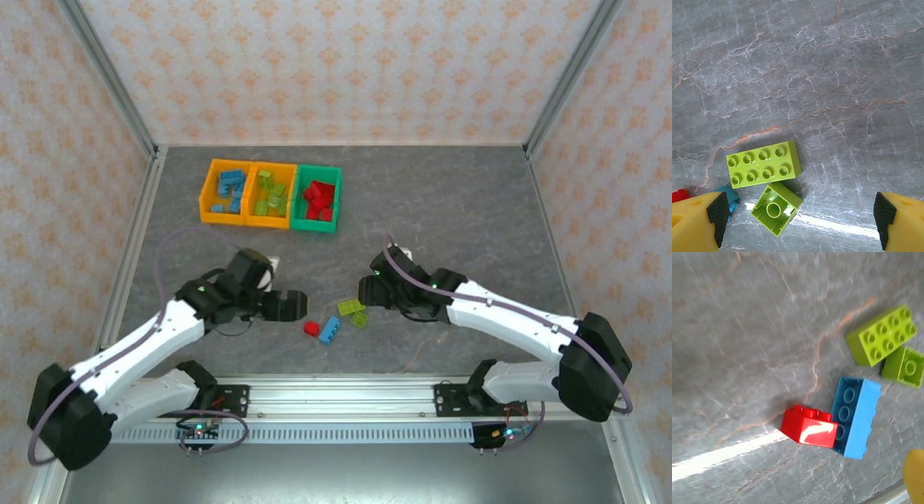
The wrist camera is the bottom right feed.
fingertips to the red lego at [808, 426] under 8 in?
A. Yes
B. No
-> A
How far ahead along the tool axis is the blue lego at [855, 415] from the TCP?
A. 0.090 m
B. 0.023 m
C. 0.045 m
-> A
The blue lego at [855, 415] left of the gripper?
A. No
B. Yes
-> A
